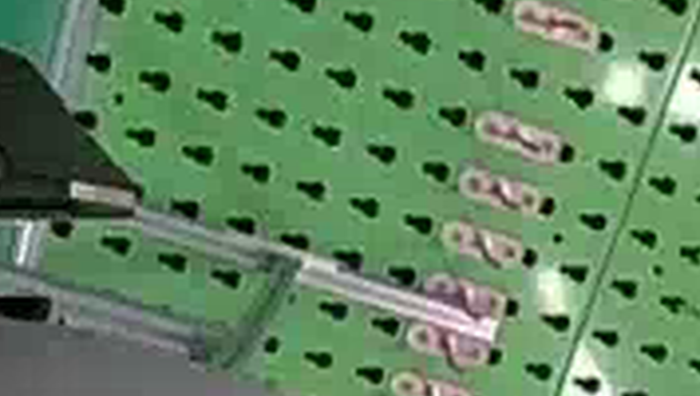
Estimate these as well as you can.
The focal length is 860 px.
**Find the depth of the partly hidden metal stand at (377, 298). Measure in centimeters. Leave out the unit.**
75.9

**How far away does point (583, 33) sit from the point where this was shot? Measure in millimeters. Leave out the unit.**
727

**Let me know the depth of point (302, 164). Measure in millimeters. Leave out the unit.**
764

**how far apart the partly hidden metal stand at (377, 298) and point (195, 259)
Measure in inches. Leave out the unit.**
6.5

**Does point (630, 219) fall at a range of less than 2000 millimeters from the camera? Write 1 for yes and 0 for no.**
1

